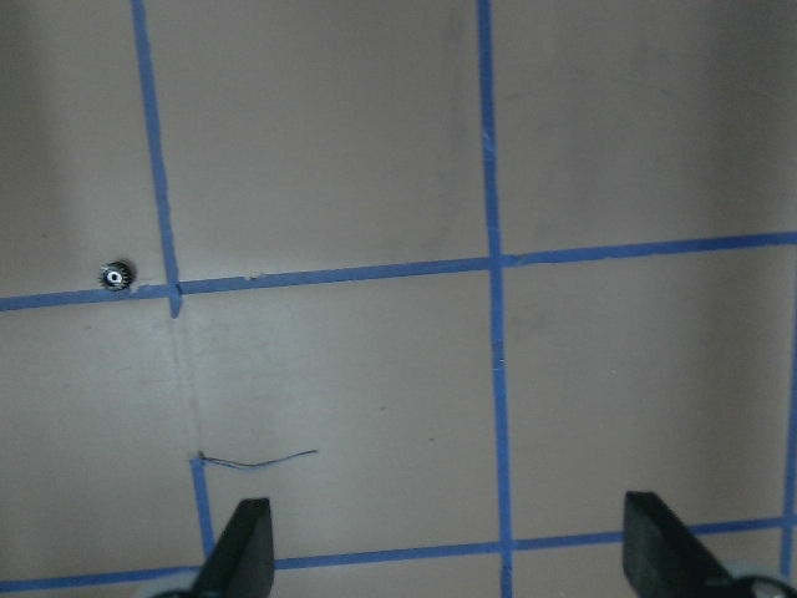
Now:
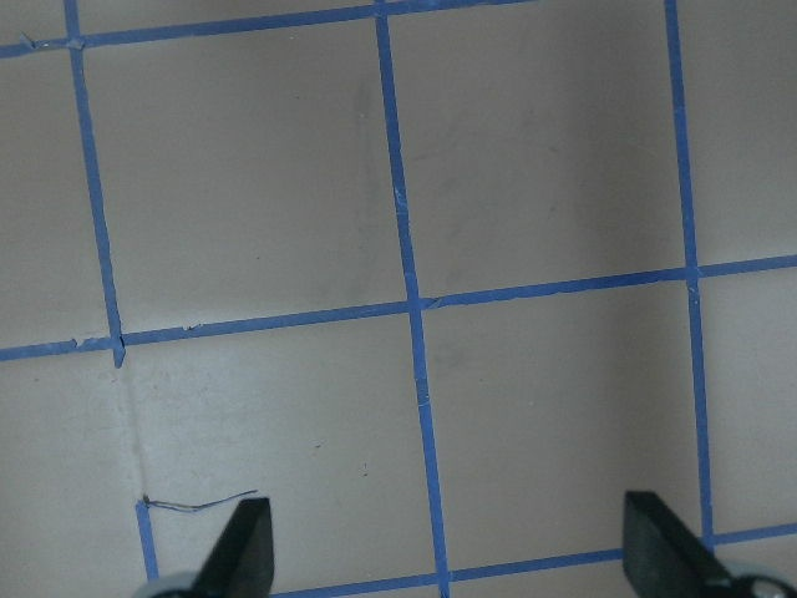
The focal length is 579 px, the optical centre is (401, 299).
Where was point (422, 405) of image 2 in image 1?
[497, 370]
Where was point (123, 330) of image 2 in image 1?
[181, 278]
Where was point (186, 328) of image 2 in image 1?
[247, 278]
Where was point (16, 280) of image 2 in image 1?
[66, 219]
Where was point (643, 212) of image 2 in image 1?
[757, 168]
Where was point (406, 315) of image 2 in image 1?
[486, 273]
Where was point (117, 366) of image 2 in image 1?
[173, 316]
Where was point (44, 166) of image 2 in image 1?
[95, 93]
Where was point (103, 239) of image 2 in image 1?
[160, 177]
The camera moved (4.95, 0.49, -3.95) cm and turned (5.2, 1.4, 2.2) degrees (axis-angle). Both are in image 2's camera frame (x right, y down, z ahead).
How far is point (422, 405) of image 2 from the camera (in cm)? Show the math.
In image 1: (497, 370)
Lens distortion: small
Without the rotation = (497, 370) rotated by (-5.2, -1.4, -2.2) degrees = (488, 420)
Parallax in x = 488 − 422 = 66 px
Pixels from centre = 488 − 401 = 87 px
Depth = (focal length × move right − pixels from centre × move ahead) / parallax = (579 × 4.95 − 87 × (-3.95)) / 66 = (2866.05 − (-343.65)) / 66 = 3209.7 / 66 = 48.6 cm
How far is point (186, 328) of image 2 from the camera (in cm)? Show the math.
In image 1: (247, 278)
Lens distortion: small
Without the rotation = (247, 278) rotated by (-5.2, -1.4, -2.2) degrees = (232, 337)
Parallax in x = 232 − 186 = 46 px
Pixels from centre = 232 − 401 = -169 px
Depth = (focal length × move right − pixels from centre × move ahead) / parallax = (579 × 4.95 − (-169) × (-3.95)) / 46 = (2866.05 − 667.55) / 46 = 2198.5 / 46 = 47.8 cm
